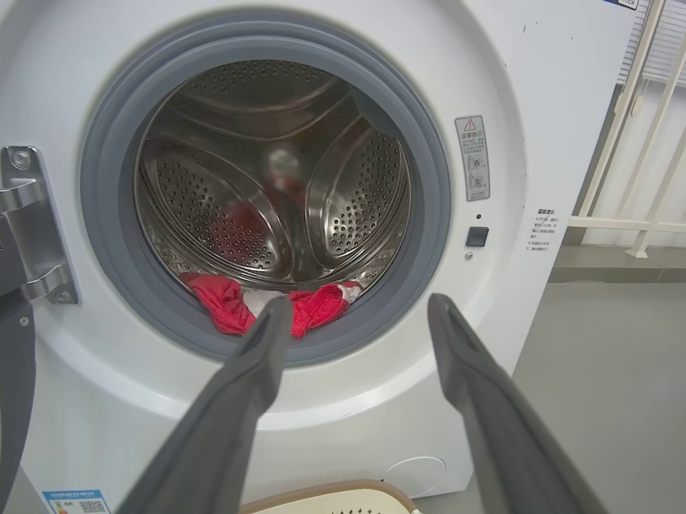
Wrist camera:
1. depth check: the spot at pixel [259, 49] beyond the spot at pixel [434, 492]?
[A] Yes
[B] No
[B]
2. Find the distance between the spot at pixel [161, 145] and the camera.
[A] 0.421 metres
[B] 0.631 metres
[B]
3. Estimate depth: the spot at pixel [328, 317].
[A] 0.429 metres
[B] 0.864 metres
[A]
